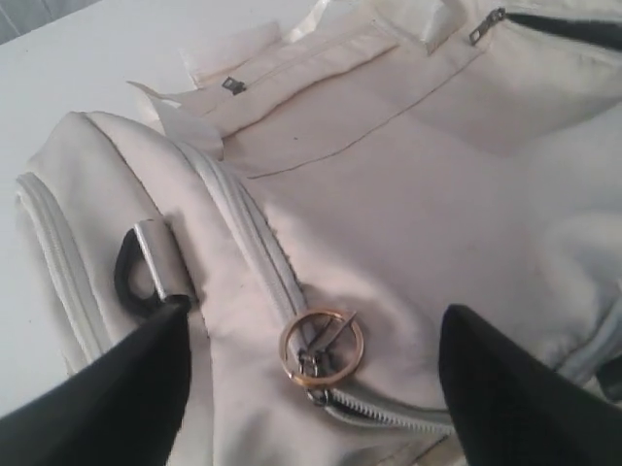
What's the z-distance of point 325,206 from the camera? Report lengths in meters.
I'd estimate 0.339 meters.
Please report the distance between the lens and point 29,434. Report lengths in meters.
0.066 meters, roughly.
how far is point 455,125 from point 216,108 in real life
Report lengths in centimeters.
About 19.4 centimeters apart.
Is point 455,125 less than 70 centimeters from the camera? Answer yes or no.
yes
